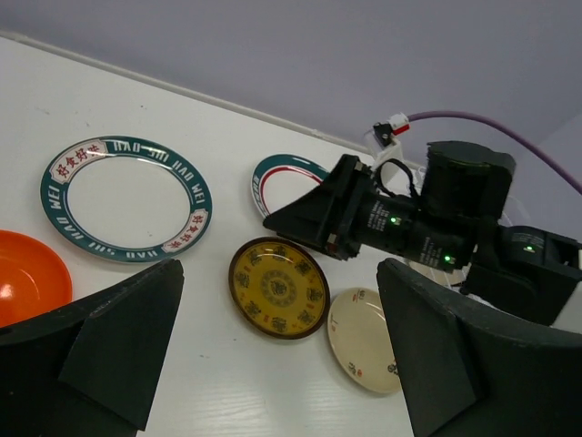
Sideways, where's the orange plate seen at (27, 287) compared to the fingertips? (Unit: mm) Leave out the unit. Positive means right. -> -259
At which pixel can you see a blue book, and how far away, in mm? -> not found
